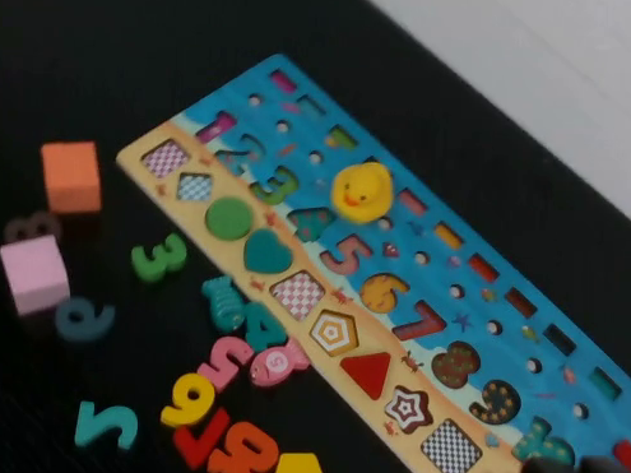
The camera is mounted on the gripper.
(1) If this photo were mirrored by mistake, on which side of the orange cube seen at [70, 163] would the teal heart seen at [269, 256] appear, right or left?
Solution: Left.
(2) Using the usual image convention with the origin at the top-left corner, which has a greater row index: the orange cube seen at [70, 163] or the pink fish seen at [274, 362]?
Solution: The pink fish.
(3) If the orange cube seen at [70, 163] were pushed sideways until it fit snugly against the pink fish seen at [274, 362], which way would it travel in the photo, right or left?
Solution: Right.
(4) If this photo were flipped left to right, which half would the part of the board seen at [441, 346] appear in, right or left?
Solution: Left.
